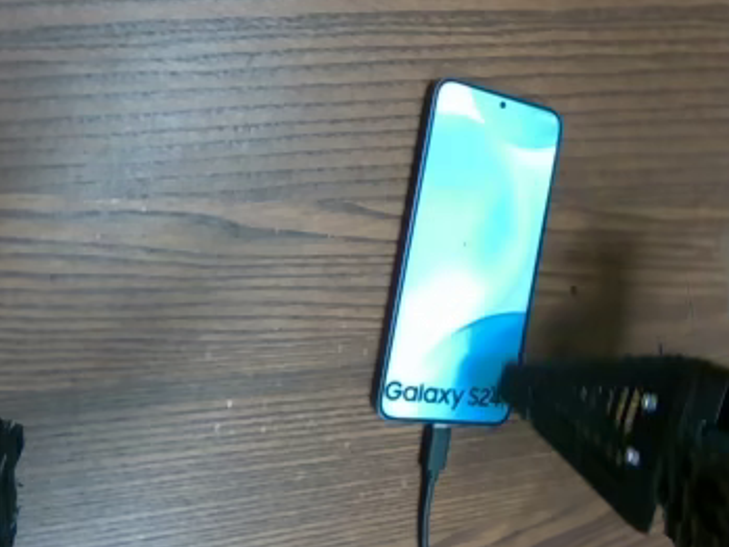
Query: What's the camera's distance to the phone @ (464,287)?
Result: 12.5in
